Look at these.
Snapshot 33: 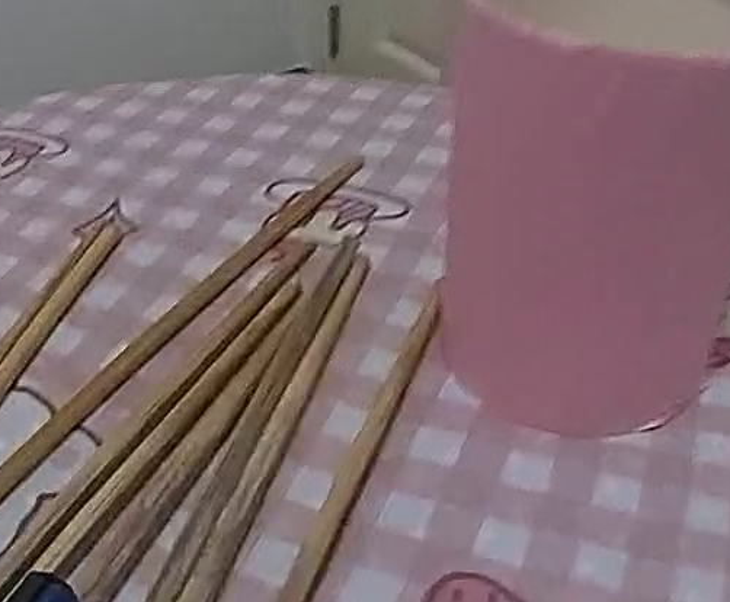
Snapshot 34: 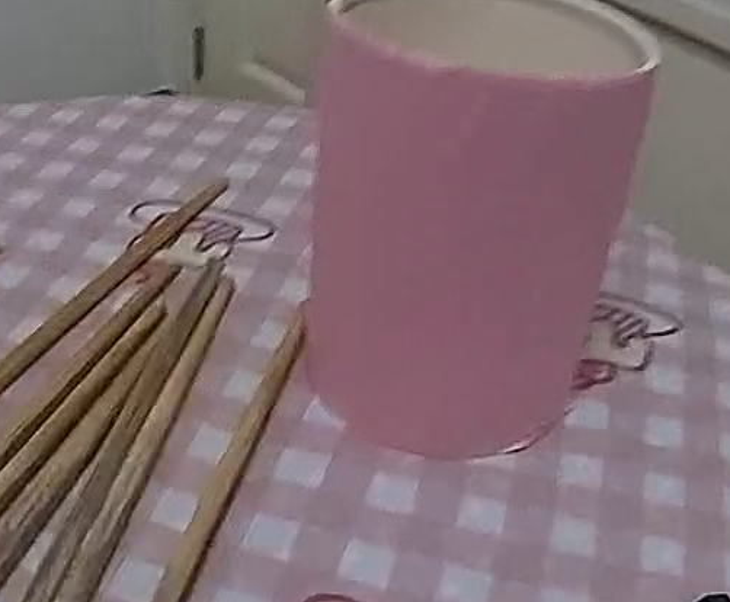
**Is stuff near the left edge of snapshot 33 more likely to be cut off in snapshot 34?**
yes

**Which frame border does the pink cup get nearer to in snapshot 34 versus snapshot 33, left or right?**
left

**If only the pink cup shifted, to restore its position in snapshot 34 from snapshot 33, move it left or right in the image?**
left

